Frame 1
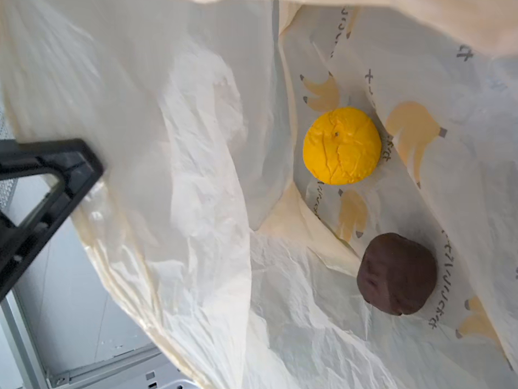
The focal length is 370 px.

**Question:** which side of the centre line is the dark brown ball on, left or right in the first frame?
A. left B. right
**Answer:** B.

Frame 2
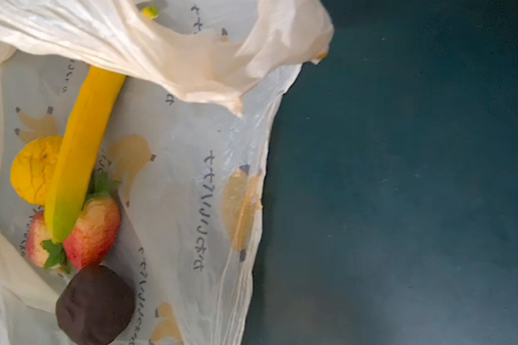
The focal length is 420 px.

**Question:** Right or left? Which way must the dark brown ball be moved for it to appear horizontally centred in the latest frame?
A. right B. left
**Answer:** A.

